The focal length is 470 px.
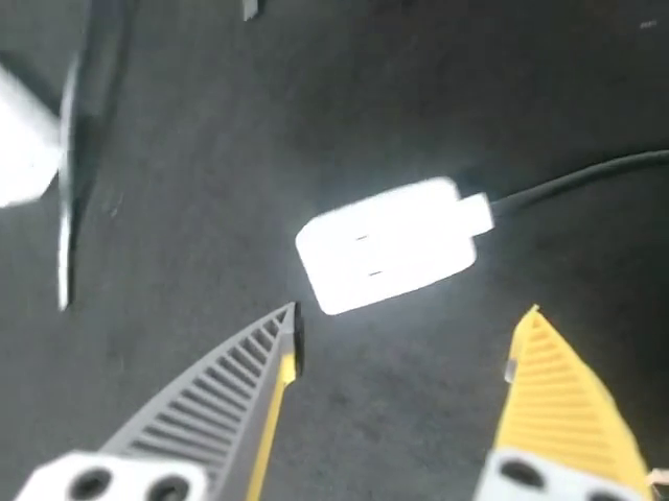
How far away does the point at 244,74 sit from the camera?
162 mm

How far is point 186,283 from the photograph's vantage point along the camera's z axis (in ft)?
0.609

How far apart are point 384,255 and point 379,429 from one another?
77mm

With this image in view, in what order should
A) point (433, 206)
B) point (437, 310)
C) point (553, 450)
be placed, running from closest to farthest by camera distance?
point (553, 450), point (433, 206), point (437, 310)

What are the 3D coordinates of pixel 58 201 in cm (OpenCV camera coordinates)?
(-10.5, -1.7, 18.9)

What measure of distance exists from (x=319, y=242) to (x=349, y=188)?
2.5 centimetres

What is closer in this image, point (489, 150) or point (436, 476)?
point (489, 150)

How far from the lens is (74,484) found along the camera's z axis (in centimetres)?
6.8

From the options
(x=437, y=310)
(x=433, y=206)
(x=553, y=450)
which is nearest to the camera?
(x=553, y=450)

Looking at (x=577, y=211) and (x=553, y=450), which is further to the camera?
(x=577, y=211)

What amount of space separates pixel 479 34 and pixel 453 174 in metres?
0.043

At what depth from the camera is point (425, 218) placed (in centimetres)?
14.2

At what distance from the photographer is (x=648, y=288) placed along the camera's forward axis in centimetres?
15.1

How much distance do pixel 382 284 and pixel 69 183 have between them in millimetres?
126

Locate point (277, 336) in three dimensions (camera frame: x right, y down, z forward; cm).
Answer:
(-1.1, 2.1, 10.9)

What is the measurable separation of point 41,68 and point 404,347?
0.170 m

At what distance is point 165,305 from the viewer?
0.190 metres

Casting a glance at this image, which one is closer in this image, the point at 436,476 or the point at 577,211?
the point at 577,211

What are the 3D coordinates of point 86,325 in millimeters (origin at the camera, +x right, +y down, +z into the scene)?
(-99, 34, 200)

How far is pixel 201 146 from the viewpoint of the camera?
17.2cm

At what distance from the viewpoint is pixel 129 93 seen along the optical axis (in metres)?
0.173

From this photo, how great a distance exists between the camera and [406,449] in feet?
0.599

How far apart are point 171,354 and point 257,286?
0.049m
